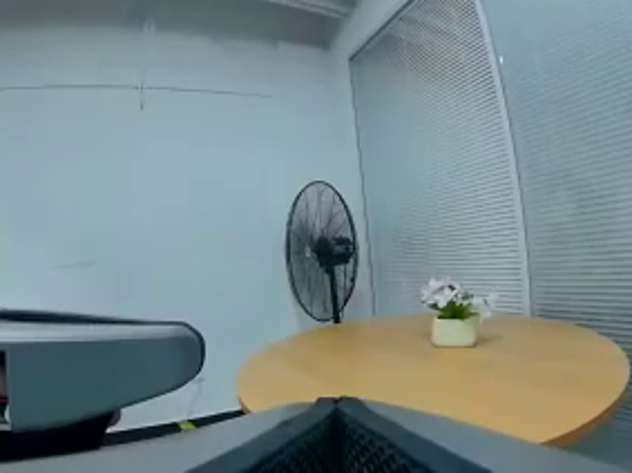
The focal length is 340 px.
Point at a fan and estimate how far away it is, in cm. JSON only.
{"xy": [322, 251], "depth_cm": 186.8}
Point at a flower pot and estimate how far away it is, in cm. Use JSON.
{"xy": [447, 333], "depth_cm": 86.7}
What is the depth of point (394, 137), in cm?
187.1
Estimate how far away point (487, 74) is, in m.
1.276
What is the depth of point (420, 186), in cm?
169.7
